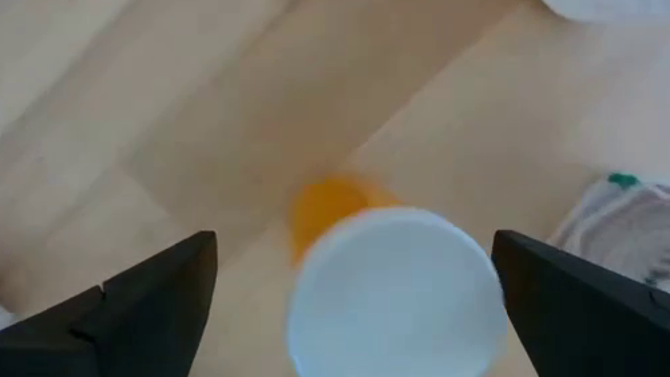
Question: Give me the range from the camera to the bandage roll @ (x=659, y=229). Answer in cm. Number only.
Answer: 15.2

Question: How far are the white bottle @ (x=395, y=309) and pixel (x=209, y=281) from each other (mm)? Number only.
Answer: 42

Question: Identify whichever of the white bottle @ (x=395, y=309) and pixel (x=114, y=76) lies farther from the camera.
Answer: pixel (x=114, y=76)

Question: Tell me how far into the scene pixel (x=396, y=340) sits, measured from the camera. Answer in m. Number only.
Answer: 0.082

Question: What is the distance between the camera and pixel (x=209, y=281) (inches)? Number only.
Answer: 3.8

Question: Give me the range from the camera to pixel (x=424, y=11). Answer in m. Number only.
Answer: 0.139

